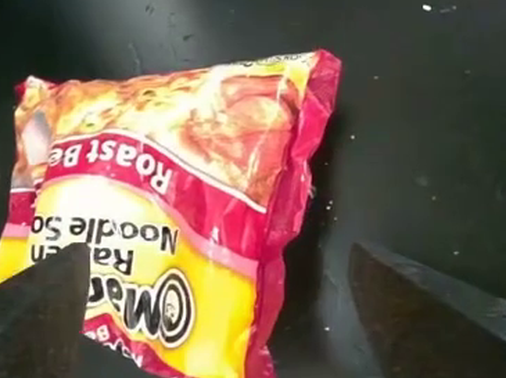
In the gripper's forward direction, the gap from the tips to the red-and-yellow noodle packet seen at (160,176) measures 38 mm.
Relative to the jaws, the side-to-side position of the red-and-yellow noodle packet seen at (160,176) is 19 mm left.
